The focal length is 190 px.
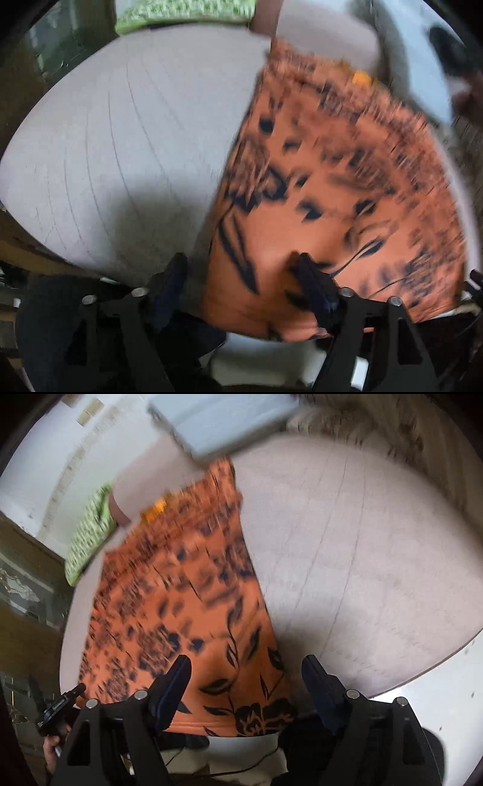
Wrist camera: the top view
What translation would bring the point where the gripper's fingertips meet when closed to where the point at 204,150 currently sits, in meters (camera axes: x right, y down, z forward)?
(-0.028, -0.078, 0.004)

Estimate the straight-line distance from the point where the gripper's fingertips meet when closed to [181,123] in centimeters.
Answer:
12.0

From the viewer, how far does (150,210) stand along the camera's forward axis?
4.44 inches

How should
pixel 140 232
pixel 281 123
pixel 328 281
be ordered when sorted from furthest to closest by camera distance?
1. pixel 281 123
2. pixel 140 232
3. pixel 328 281

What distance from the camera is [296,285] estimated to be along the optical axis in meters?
0.100

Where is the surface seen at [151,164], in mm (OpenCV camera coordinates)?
(-67, -32, 124)

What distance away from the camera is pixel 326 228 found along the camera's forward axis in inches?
4.56

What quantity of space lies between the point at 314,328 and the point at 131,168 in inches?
6.62

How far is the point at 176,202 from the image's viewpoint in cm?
11.7

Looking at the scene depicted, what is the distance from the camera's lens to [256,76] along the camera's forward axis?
20.4 centimetres

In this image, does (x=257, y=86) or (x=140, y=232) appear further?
(x=257, y=86)

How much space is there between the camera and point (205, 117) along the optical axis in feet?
0.493

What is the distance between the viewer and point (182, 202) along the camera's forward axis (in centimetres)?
11.8

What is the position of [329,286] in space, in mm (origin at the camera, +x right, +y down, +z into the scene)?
(42, 38, 77)

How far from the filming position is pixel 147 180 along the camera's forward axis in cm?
11.9

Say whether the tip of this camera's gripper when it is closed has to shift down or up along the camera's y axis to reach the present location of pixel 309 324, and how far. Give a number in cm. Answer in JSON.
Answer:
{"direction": "down", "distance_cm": 3.6}

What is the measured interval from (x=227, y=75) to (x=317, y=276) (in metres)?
0.240

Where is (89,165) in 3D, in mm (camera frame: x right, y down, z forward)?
(-130, -36, 116)

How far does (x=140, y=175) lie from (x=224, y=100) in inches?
4.36

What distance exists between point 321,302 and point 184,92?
8.49 inches

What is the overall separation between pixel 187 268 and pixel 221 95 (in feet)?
0.553

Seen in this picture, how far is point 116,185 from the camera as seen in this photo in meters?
0.114

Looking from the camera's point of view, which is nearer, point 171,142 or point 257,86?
point 171,142

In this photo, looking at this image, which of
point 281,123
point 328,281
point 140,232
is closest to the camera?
point 328,281

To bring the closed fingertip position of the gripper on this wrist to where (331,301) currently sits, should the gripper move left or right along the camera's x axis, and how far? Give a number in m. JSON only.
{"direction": "right", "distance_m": 0.039}

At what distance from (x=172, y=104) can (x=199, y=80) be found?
6.1 cm

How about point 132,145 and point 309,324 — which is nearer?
point 309,324
